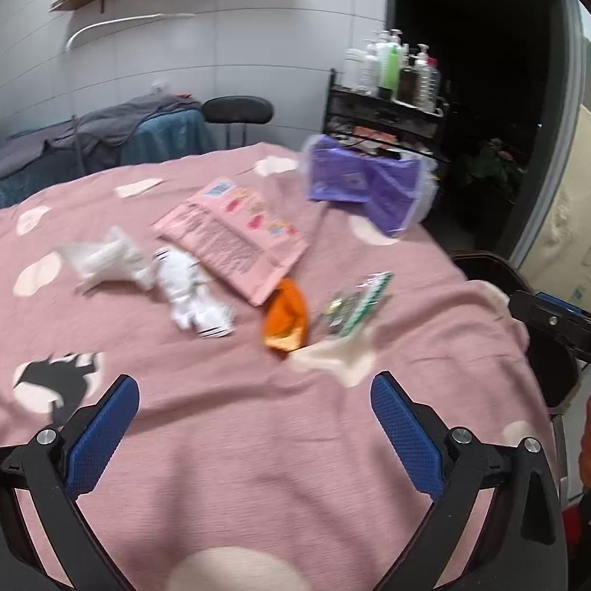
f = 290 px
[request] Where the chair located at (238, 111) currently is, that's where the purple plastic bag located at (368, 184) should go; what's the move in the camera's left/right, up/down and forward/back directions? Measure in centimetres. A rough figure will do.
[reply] Left 19 cm / up 67 cm / forward 80 cm
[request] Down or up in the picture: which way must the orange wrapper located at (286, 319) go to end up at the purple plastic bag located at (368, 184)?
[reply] Up
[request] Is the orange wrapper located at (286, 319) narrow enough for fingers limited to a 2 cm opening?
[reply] No
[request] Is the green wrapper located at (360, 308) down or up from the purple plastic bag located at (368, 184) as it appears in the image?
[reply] Down
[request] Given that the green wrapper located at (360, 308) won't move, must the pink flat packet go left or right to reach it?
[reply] Right
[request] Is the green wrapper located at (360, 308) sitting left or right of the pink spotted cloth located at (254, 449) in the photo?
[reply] Right
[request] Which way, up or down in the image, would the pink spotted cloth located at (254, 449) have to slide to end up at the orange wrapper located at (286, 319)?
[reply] Up
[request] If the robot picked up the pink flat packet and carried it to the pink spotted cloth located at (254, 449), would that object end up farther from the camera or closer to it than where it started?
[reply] Closer
